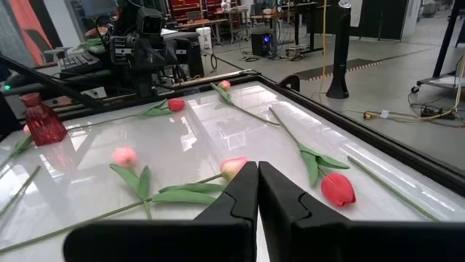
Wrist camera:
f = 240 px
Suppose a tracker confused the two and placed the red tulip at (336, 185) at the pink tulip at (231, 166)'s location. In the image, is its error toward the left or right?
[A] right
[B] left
[B]

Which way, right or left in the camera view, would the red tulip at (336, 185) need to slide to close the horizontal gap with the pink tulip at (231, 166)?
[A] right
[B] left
[B]

